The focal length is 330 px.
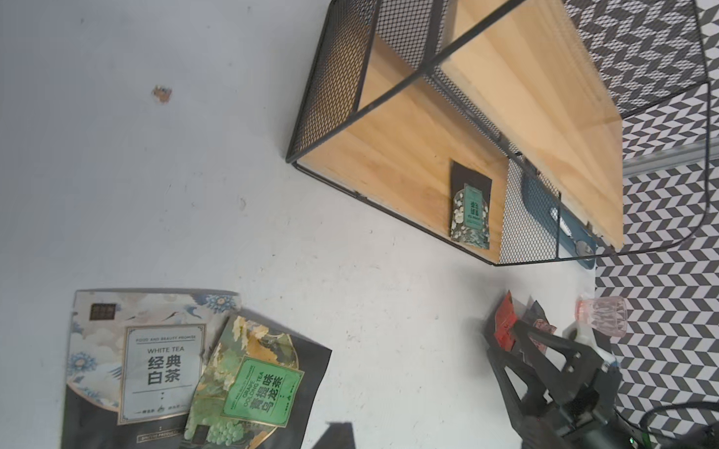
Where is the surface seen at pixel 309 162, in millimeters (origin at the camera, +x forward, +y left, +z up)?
(289, 39, 48)

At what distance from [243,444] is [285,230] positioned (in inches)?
5.85

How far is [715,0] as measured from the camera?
1.331 feet

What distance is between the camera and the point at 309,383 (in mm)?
281

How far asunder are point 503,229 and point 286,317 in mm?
355

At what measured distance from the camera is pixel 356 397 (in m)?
0.306

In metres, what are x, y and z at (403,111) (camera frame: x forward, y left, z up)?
(0.367, -0.052, 0.117)

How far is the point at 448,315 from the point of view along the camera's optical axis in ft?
1.298

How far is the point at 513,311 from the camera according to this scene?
1.529ft

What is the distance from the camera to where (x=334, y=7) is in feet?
1.066

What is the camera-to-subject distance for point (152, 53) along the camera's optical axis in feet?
0.805

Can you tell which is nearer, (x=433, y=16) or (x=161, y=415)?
(x=433, y=16)

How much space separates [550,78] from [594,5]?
1.279ft

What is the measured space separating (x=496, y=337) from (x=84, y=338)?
429 mm

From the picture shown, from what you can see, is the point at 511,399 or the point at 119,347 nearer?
the point at 119,347

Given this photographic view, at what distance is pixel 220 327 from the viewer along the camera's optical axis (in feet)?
0.817

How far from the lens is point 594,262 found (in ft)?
2.395

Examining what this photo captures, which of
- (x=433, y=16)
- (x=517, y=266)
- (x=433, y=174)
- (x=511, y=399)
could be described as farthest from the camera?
(x=517, y=266)

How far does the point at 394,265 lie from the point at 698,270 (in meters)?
0.710

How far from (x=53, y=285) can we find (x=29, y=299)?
0.010 m

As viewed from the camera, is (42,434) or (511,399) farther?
(511,399)

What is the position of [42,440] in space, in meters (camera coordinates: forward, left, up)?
(0.196, 0.160, -0.104)

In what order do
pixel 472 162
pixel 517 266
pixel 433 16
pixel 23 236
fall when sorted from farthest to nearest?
pixel 517 266, pixel 472 162, pixel 23 236, pixel 433 16
